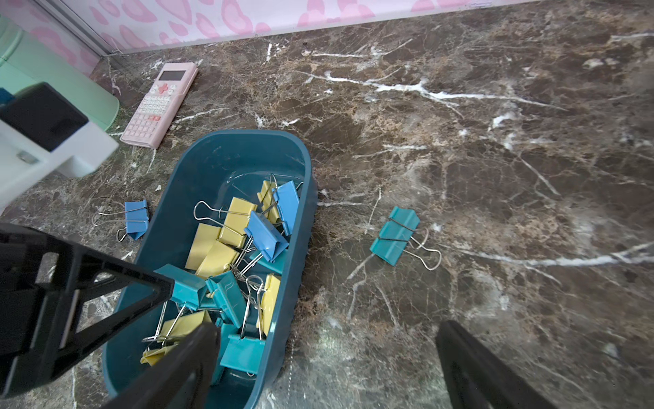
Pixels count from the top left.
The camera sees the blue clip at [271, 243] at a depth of 22.7 centimetres.
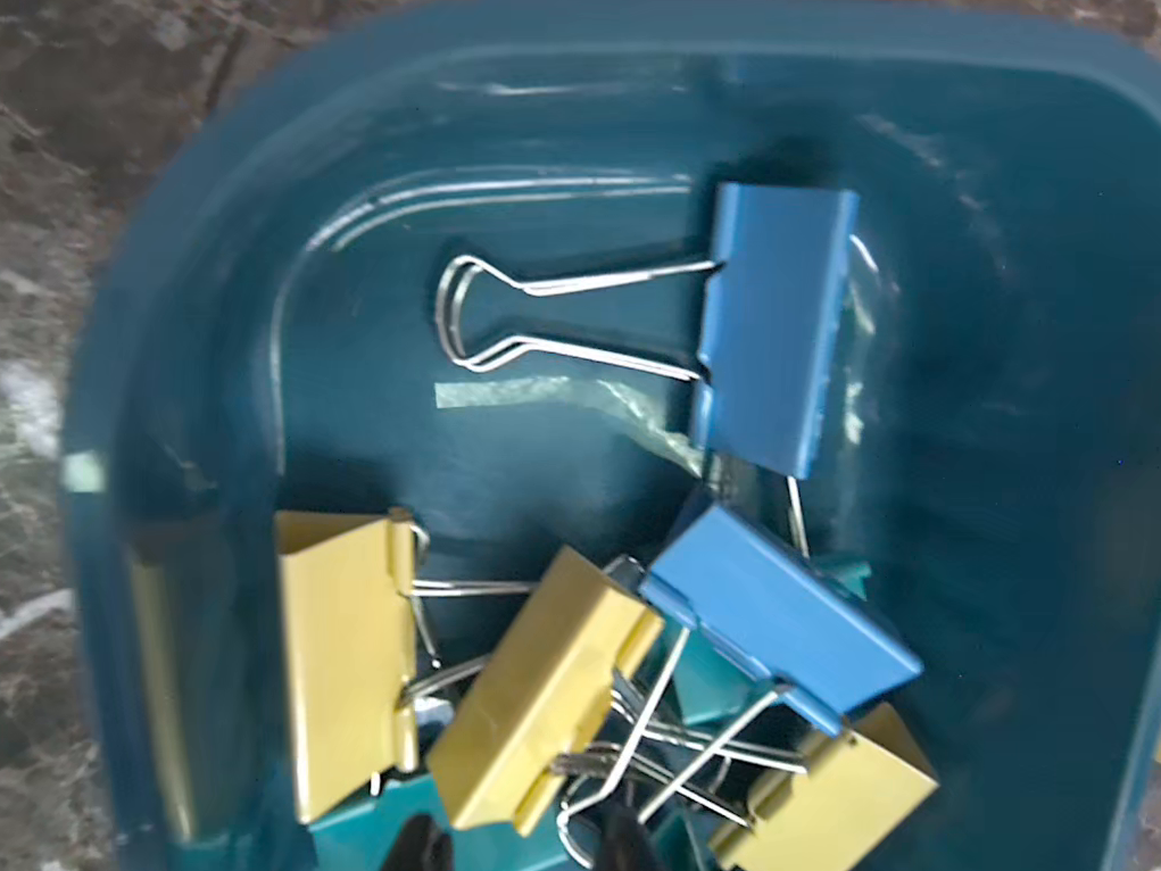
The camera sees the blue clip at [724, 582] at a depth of 15.2 centimetres.
